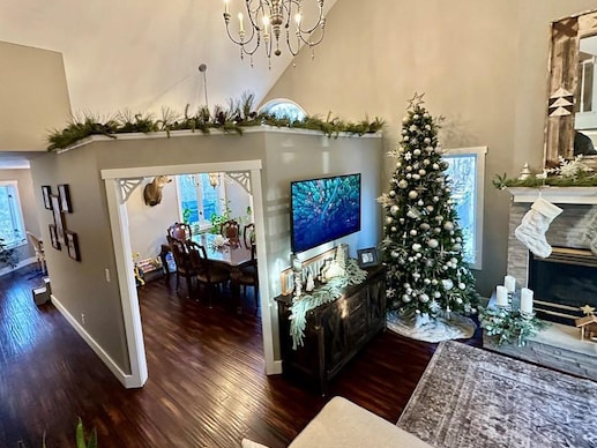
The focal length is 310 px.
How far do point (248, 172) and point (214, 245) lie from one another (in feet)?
8.66

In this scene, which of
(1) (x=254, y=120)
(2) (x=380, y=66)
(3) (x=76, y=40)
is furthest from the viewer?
(2) (x=380, y=66)

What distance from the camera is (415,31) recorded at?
14.0 ft

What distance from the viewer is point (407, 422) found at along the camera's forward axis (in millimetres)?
2722

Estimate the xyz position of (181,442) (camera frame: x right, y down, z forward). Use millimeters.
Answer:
(-938, 1726, 2512)

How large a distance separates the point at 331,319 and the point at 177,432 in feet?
5.30

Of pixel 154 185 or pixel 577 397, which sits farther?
pixel 154 185

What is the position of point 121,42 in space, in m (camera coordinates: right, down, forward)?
(-2.17, -2.23, 3.52)

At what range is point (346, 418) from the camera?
2.00m

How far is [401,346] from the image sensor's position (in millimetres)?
3763

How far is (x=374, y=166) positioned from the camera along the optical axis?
4635mm

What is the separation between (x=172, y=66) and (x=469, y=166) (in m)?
4.32

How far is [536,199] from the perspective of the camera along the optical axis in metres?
3.37

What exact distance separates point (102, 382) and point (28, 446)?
74 cm

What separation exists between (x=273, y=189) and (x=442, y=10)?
11.1 feet

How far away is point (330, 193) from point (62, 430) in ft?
10.9

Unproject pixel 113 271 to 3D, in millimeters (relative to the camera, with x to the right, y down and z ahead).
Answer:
(-1787, 454, 2894)

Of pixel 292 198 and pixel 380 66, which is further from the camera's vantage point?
pixel 380 66

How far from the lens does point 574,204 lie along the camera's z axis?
11.2 ft

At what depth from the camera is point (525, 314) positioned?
141 inches

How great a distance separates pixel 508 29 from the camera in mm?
3672

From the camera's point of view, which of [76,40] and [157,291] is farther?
[157,291]

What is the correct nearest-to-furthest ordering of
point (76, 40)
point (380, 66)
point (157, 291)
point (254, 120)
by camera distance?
1. point (254, 120)
2. point (76, 40)
3. point (380, 66)
4. point (157, 291)
